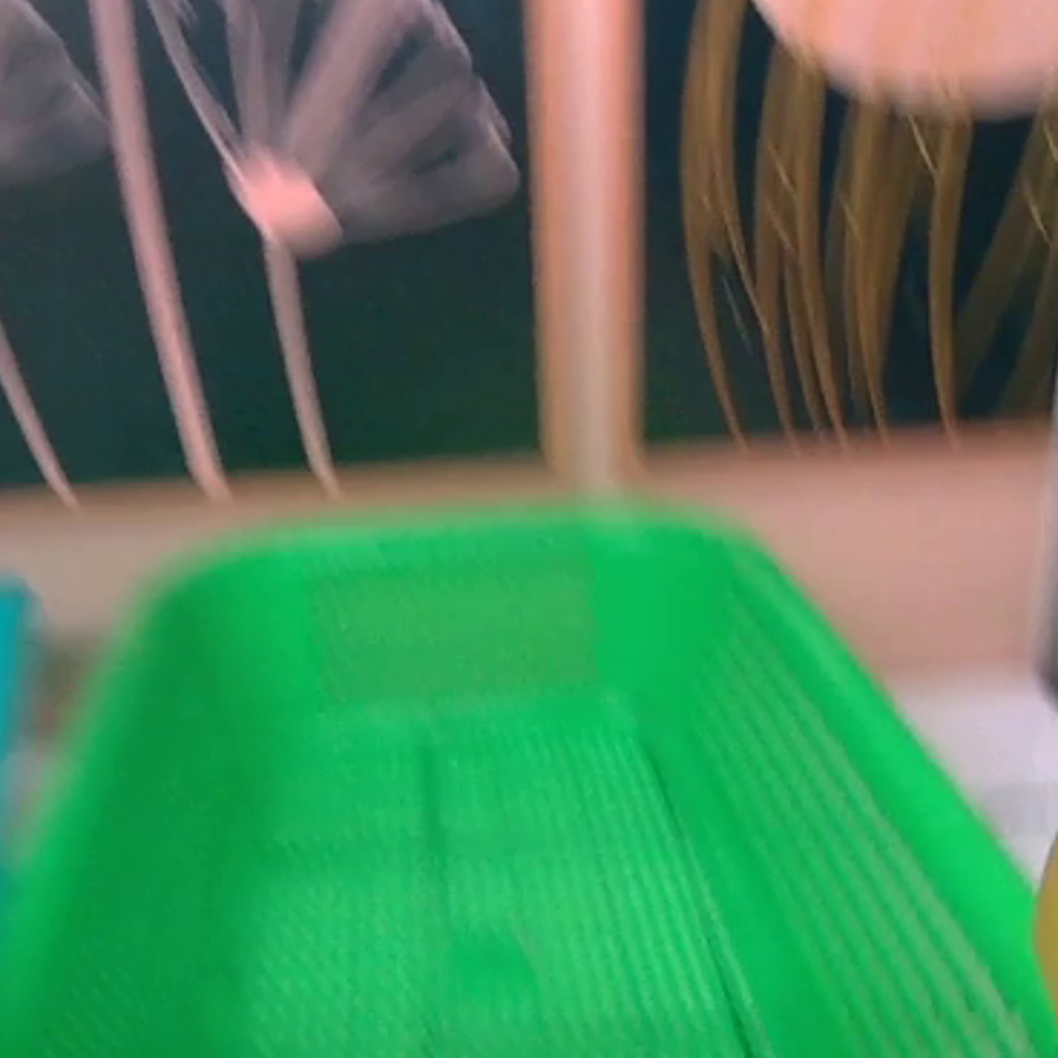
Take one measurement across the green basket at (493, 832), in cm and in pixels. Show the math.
Physical size ≈ 26.4 cm
Opposite edges: (44, 828), (984, 828)
Size in the image = 984 − 44 = 940 px
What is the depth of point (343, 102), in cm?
49.4
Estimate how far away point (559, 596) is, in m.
0.54
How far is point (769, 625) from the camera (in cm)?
43.8
